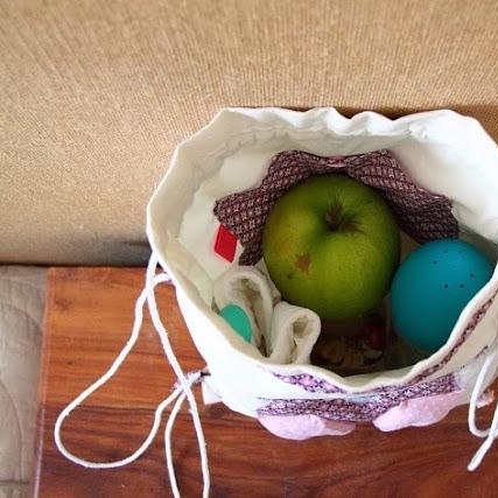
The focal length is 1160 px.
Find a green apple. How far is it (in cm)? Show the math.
Position in the image: (331, 246)
Edge pixels: (307, 180), (357, 315)
Span in the image = √((357 − 307)² + (315 − 180)²) = 144 px
Real span ≈ 8.0 cm
Distance from the camera = focal length × real span ÷ span in the image = 1160 × 8.0 ÷ 144 = 64.4 cm
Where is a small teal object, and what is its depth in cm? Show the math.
Position in the image: (435, 290)
Edge pixels: (405, 338), (467, 243)
Span in the image = √((467 − 405)² + (338 − 243)²) = 113 px
Real span ≈ 6.2 cm
Distance from the camera = focal length × real span ÷ span in the image = 1160 × 6.2 ÷ 113 = 63.6 cm
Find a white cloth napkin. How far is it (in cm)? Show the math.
Position in the image: (268, 314)
Edge pixels: (225, 271), (310, 355)
Span in the image = √((310 − 225)² + (355 − 271)²) = 120 px
Real span ≈ 6.6 cm
Distance from the camera = focal length × real span ÷ span in the image = 1160 × 6.6 ÷ 120 = 63.8 cm
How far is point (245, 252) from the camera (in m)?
0.658
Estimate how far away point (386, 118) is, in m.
0.589
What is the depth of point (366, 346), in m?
0.707
